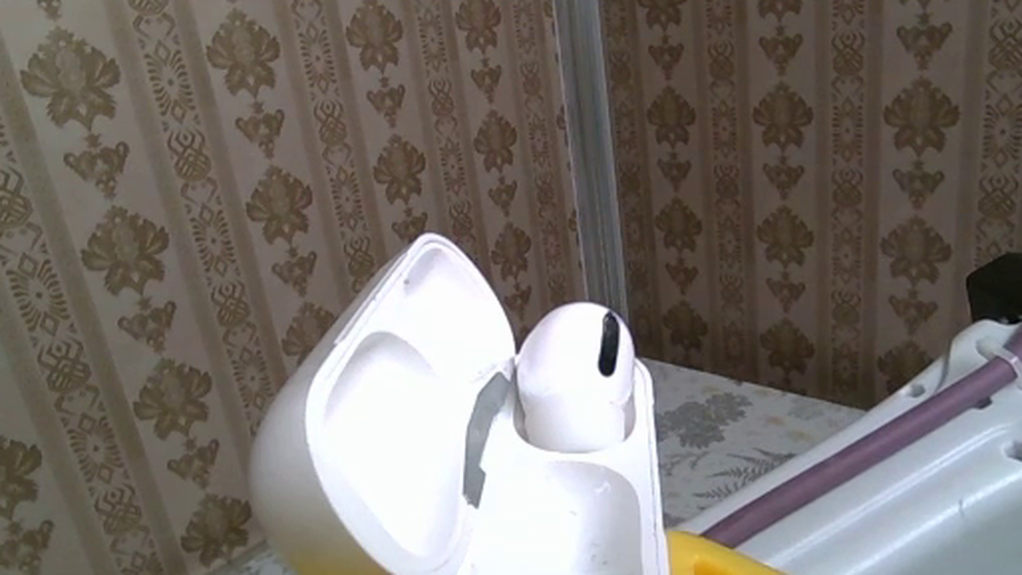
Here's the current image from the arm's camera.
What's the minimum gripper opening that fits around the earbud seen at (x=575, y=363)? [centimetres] The earbud seen at (x=575, y=363): about 1.4 cm.
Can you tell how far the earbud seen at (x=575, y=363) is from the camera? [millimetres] The depth is 94 mm.
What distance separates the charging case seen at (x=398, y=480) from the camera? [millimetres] I'd estimate 71 mm.
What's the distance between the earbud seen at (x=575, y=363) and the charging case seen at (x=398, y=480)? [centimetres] About 3.0 cm apart.
